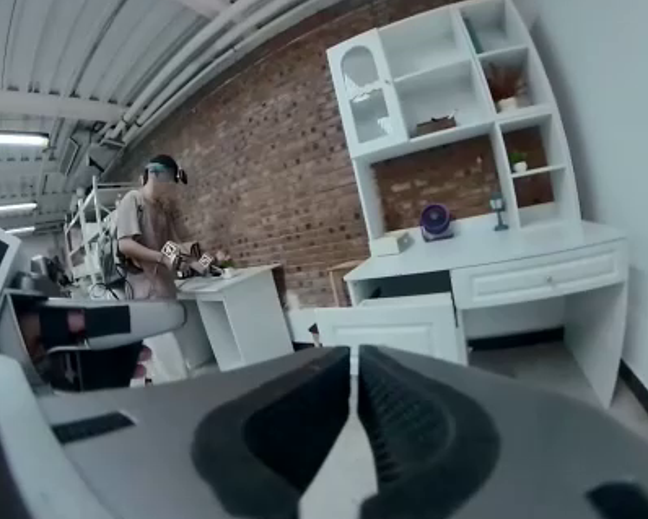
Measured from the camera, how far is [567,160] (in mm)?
690

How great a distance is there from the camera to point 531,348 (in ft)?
3.734

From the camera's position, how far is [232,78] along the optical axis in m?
1.744

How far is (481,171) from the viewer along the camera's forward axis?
44.61 inches

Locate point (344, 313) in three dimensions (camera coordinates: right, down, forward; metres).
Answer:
(0.054, 0.148, 0.674)

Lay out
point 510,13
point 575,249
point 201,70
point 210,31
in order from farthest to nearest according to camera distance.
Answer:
point 201,70 > point 210,31 > point 510,13 > point 575,249

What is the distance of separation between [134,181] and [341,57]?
3.222 meters

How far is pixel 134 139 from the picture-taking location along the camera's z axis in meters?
2.536

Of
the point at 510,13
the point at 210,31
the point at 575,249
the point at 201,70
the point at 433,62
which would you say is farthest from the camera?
the point at 201,70

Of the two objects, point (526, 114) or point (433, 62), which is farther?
point (433, 62)

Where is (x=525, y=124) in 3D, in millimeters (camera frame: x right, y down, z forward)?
(964, -624, 833)

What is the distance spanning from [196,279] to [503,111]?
234.9 centimetres

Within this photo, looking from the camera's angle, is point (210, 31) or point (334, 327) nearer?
point (334, 327)

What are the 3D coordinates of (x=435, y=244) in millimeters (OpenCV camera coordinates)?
(541, -61, 1120)

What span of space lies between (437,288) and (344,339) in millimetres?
579

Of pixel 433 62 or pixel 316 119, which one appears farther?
pixel 316 119

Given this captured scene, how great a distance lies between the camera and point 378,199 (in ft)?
4.710

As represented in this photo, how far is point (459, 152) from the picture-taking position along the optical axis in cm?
115.6

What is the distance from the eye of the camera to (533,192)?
40.26 inches

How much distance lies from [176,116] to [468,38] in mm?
2728

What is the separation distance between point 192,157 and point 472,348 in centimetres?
281.0

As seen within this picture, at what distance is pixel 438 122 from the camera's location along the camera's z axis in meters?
0.980

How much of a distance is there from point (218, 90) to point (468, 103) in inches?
80.92
